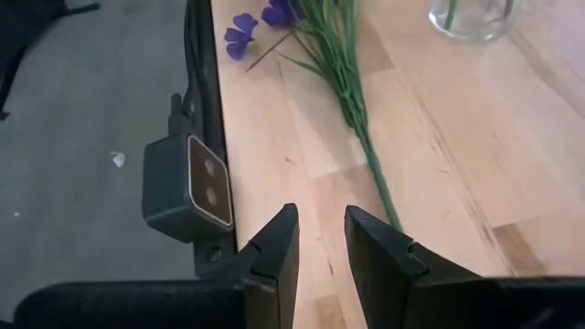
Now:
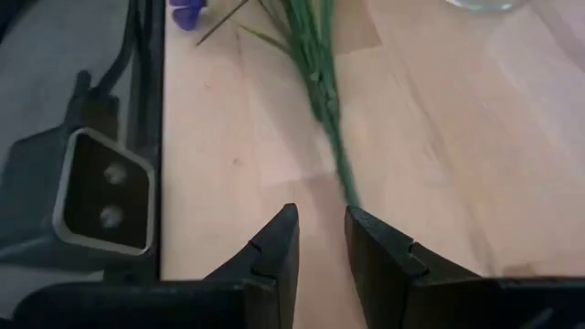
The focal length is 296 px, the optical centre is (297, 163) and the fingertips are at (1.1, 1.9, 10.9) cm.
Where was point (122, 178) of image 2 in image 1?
[212, 171]
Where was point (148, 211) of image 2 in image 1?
[227, 197]
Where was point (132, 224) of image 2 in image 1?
[221, 204]
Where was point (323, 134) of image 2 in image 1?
[355, 137]
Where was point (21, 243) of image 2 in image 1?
[166, 210]
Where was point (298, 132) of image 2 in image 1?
[334, 135]
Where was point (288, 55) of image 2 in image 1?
[322, 77]
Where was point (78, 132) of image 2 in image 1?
[190, 137]
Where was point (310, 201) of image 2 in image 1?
[348, 188]
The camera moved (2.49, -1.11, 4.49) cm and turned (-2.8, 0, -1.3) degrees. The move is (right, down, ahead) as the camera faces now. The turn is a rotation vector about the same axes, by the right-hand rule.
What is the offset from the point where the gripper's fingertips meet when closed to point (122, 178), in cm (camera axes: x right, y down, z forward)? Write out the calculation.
Same point in image 1: (212, 171)
Lens distortion: small
Corrected for the turn = (212, 171) rotated by (2.8, 0, 1.3) degrees = (212, 155)
Shift in x = 212 - 122 = 90 px
Pixels from centre = 212 - 297 = -85 px
Depth = (focal length * move right - pixels from centre * move ahead) / shift = (296 * 2.49 - (-85) * 4.49) / 90 = (737.04 - (-381.65)) / 90 = 1118.69 / 90 = 12.4 cm
Right of the camera = (x - centre x) * depth / focal length = (122 - 297) * 12.4 / 296 = -7.3 cm
Down from the camera = (y - centre y) * depth / focal length = (178 - 163) * 12.4 / 296 = 0.6 cm
Offset = (right, down, depth) - fingertips = (-7.3, 0.6, 12.4) - (1.1, 1.9, 10.9) = (-8.4, -1.3, 1.5) cm
Between the fingers? no
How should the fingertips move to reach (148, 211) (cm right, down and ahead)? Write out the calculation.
Same point in image 1: (227, 197)
Lens distortion: small
Corrected for the turn = (227, 197) rotated by (2.8, 0, 1.3) degrees = (227, 181)
Shift in x = 227 - 148 = 79 px
Pixels from centre = 227 - 297 = -70 px
Depth = (focal length * move right - pixels from centre * move ahead) / shift = (296 * 2.49 - (-70) * 4.49) / 79 = (737.04 - (-314.3)) / 79 = 1051.34 / 79 = 13.3 cm
Right of the camera = (x - centre x) * depth / focal length = (148 - 297) * 13.3 / 296 = -6.7 cm
Down from the camera = (y - centre y) * depth / focal length = (211 - 163) * 13.3 / 296 = 2.2 cm
Offset = (right, down, depth) - fingertips = (-6.7, 2.2, 13.3) - (1.1, 1.9, 10.9) = (-7.8, 0.3, 2.4) cm
Between the fingers? no
